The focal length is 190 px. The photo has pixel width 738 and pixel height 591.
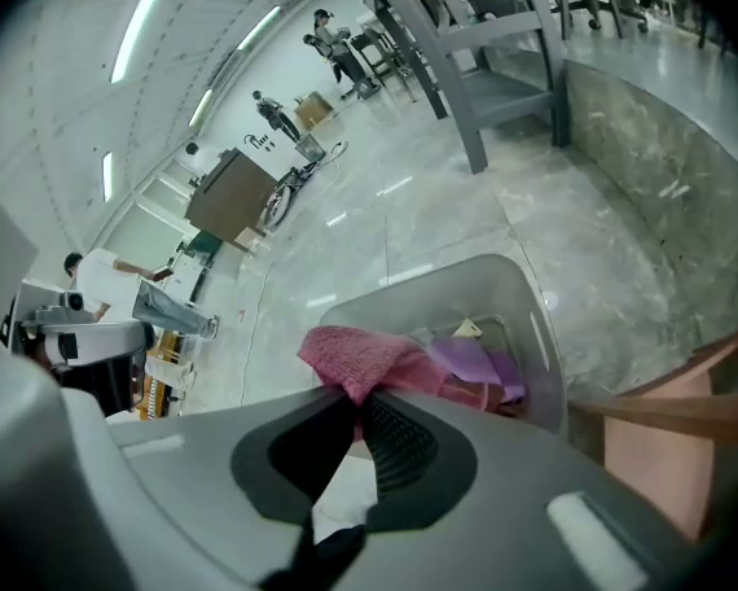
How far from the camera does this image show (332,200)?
114.9cm

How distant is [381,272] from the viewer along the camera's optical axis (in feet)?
2.194

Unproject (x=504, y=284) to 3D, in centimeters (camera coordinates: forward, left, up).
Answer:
(27.0, -21.0, 1.5)

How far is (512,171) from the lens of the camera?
1.648ft

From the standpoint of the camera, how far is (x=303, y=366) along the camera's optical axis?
71.3 cm

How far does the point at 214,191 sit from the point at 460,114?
1.897m

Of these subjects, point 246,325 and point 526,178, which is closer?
point 526,178

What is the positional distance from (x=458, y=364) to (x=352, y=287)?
0.467 m

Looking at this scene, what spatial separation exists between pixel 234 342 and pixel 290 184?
144.7 cm

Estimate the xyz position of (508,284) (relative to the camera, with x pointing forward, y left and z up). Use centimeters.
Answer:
(25.8, -20.8, 1.5)

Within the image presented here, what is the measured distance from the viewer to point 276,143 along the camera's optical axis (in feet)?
8.502

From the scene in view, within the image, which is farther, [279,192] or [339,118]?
[339,118]

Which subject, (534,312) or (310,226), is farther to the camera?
(310,226)

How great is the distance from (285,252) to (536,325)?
1.339m

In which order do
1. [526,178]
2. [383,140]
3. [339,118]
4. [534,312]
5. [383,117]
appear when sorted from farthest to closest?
[339,118] > [383,117] > [383,140] > [526,178] > [534,312]

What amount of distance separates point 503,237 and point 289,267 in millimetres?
1057

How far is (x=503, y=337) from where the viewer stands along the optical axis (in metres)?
0.385

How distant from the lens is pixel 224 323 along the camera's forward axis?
1.502m

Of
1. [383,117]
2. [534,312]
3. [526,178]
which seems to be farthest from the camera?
[383,117]

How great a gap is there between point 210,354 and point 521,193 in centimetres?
234.3

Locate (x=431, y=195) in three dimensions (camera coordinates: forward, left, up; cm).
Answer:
(67.2, -24.0, 37.8)

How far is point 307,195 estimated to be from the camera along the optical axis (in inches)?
58.30

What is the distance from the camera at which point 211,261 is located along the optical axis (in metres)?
3.837
